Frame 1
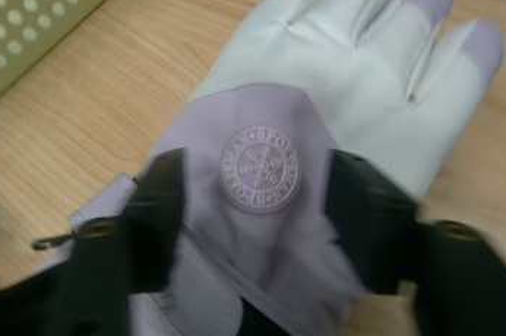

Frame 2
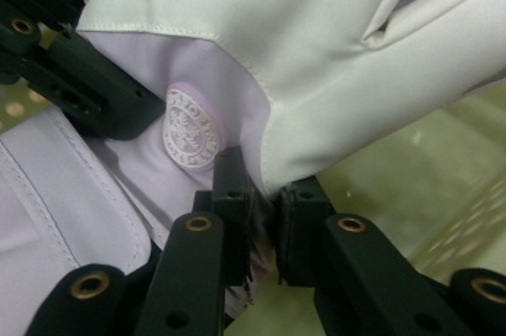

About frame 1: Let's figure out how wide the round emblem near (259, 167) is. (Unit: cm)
2.7
